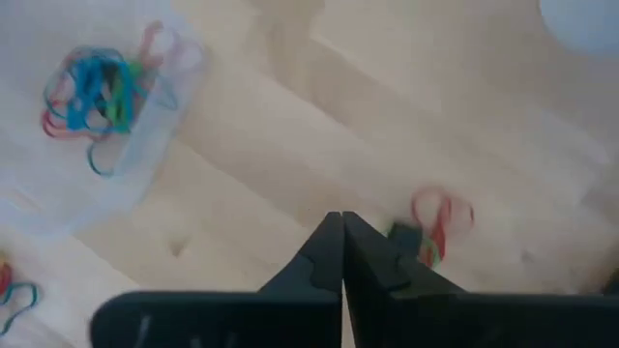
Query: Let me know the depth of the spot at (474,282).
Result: 25.6 cm
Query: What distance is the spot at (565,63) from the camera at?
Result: 24.3 cm
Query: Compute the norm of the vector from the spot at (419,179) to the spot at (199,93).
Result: 20.8 cm
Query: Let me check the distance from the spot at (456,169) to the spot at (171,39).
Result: 27.5 cm
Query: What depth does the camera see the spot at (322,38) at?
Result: 26.9 cm
